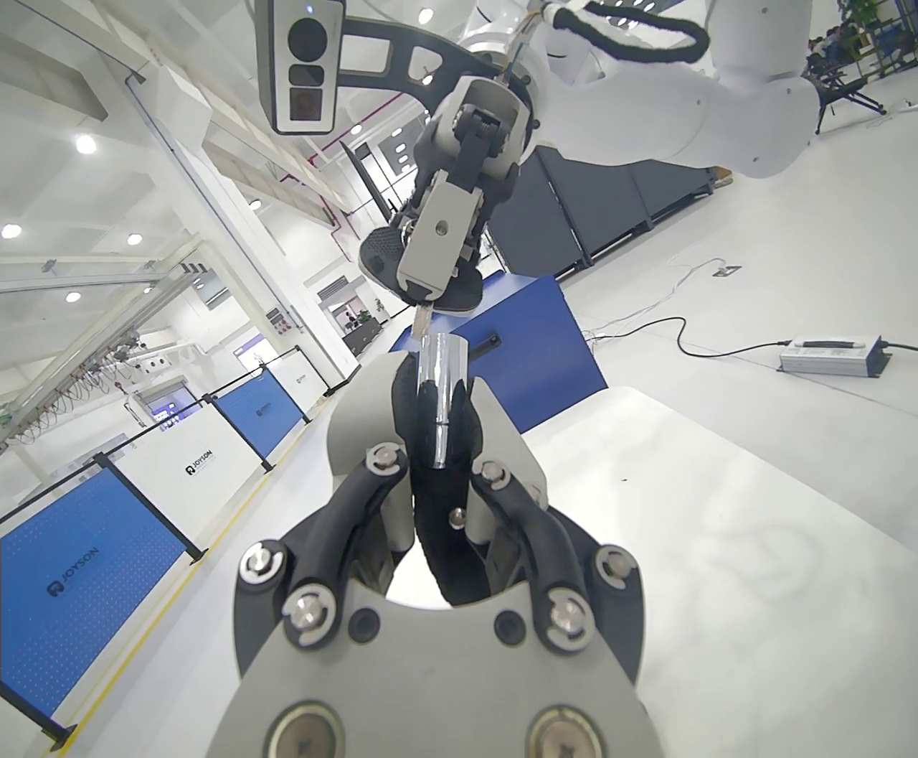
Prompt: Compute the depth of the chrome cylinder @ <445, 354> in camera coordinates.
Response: Somewhere near 12.8 centimeters.

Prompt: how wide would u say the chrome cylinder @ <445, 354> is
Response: About 1.6 centimeters.

